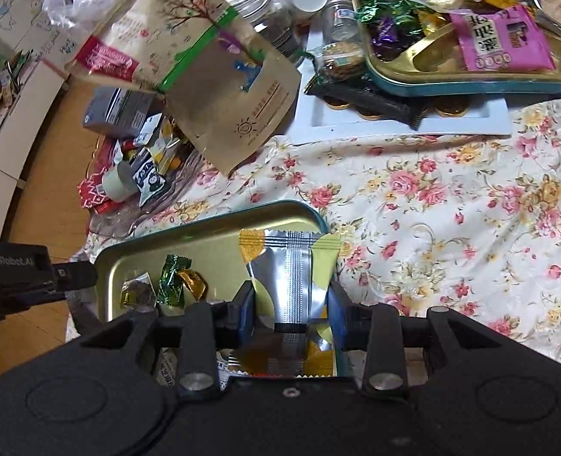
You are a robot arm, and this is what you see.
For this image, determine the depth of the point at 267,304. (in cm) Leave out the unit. 13.2
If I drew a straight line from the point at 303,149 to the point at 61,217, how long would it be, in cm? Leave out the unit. 119.8
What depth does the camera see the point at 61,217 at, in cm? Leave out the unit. 108.9
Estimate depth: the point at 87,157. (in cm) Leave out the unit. 114.0
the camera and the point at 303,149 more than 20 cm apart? yep
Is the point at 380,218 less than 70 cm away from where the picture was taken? yep
